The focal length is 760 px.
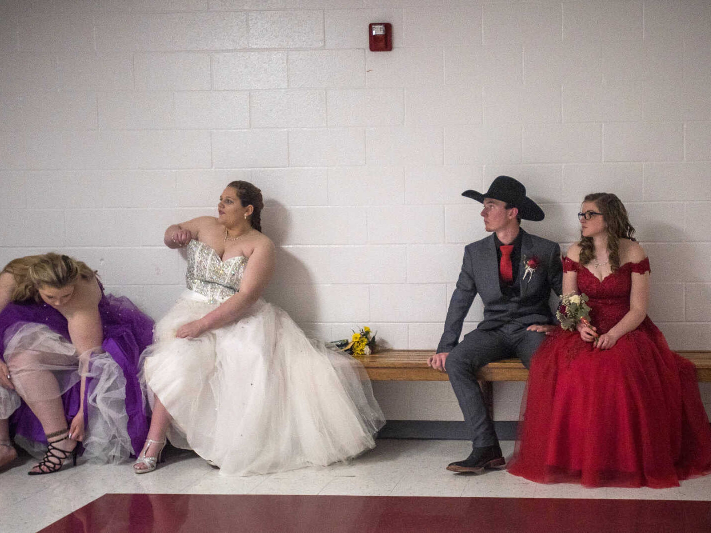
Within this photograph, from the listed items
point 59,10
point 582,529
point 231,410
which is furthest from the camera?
point 59,10

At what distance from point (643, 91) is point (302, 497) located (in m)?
2.71

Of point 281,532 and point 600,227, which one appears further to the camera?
point 600,227

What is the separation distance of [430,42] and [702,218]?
68.4 inches

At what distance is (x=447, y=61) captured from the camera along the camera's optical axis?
412cm

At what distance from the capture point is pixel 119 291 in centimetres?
447

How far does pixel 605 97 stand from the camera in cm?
402

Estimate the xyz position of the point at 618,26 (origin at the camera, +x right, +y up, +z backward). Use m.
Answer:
(1.40, 1.28, -4.00)

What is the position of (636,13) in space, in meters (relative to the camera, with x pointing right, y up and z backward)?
(1.49, 1.34, -3.98)

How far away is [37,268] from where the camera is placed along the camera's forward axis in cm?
376

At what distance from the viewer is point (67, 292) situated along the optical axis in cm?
381

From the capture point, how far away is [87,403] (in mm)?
3800

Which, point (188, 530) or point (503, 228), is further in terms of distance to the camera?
point (503, 228)

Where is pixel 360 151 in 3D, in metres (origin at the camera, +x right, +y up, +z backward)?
(0.03, 0.64, -4.23)

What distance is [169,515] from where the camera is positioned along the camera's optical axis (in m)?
3.08

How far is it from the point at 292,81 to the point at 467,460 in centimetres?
226

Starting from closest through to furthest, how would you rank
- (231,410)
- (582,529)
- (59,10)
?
(582,529)
(231,410)
(59,10)

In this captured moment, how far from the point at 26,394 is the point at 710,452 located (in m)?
3.29

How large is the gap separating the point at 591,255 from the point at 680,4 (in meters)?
1.45

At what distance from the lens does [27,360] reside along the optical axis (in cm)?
381

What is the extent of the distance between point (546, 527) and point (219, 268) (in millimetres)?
2139

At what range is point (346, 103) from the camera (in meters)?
4.22
